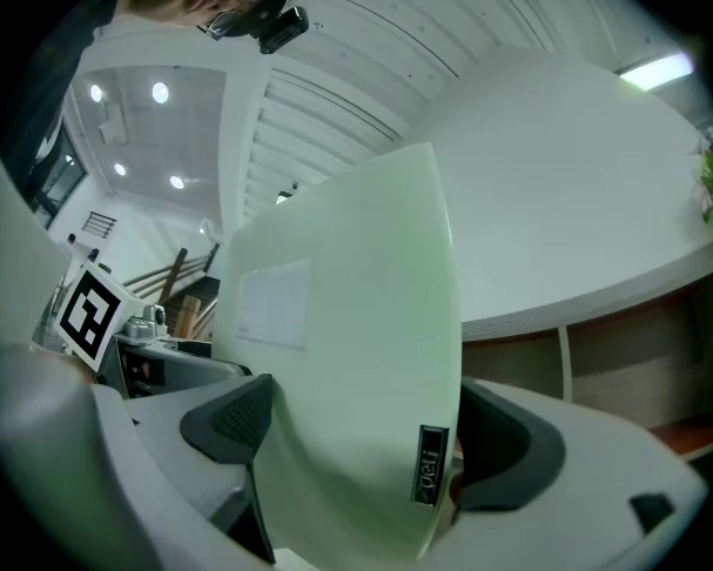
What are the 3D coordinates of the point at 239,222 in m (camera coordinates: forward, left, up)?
(2.229, 1.700, 0.904)

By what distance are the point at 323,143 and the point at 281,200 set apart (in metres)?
0.687

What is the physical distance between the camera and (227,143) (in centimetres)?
116.5

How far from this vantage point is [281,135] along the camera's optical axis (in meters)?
1.344

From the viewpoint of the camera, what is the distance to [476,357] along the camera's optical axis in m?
0.373

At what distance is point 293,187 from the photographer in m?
1.876

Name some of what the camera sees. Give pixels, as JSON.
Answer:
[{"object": "box", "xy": [350, 374]}]

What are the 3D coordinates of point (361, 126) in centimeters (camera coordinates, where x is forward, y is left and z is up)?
(124.9, -3.3, 140.1)

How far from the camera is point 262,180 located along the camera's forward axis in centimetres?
180.4

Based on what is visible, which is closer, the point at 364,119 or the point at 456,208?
the point at 456,208

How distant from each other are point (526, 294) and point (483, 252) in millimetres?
186

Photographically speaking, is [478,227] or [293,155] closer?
[478,227]

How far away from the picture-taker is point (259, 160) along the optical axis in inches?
61.88

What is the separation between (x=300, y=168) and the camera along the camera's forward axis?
1672 millimetres

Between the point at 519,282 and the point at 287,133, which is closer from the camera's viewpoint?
the point at 519,282

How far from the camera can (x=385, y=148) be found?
4.602ft

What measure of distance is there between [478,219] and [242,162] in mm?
2102

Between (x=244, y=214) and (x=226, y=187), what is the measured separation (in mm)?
726
